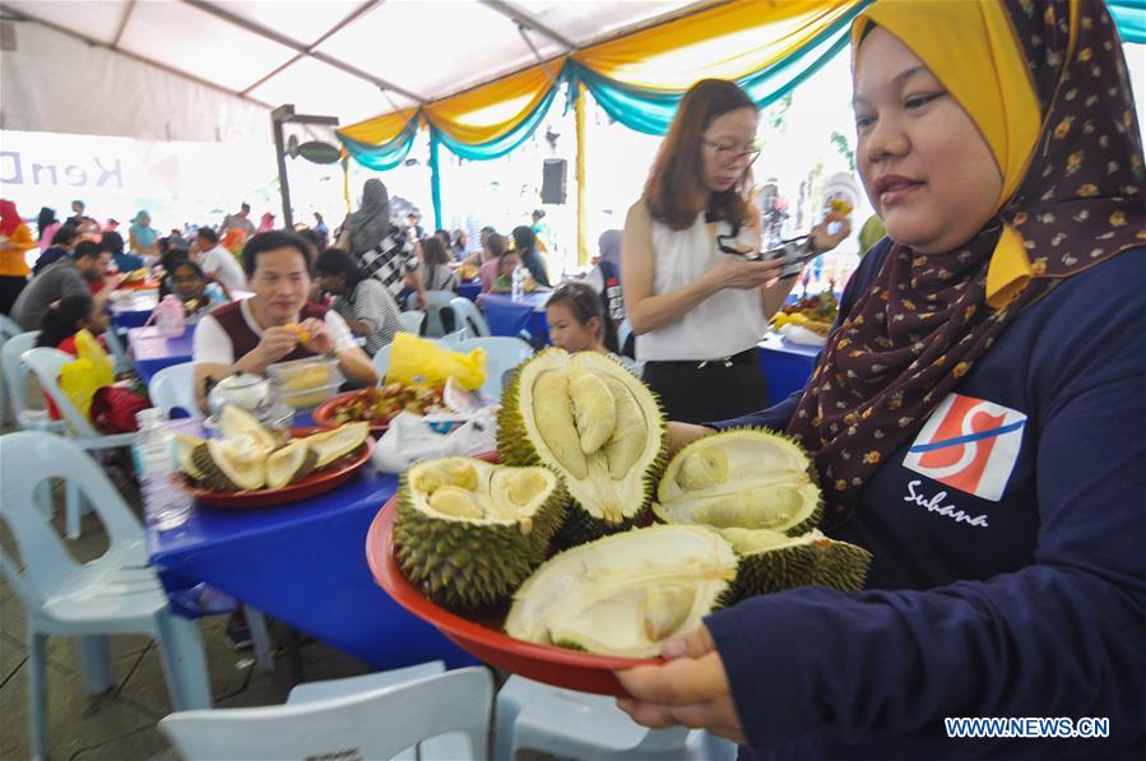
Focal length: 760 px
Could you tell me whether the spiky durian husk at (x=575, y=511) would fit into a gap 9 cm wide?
No
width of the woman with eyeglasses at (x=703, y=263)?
44.7 cm
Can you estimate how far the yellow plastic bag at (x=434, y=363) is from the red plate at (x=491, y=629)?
116.6 cm
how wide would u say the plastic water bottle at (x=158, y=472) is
6.6 cm
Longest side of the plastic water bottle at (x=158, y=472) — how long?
22.0 cm
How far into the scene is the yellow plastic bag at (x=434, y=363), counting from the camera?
179.5 cm
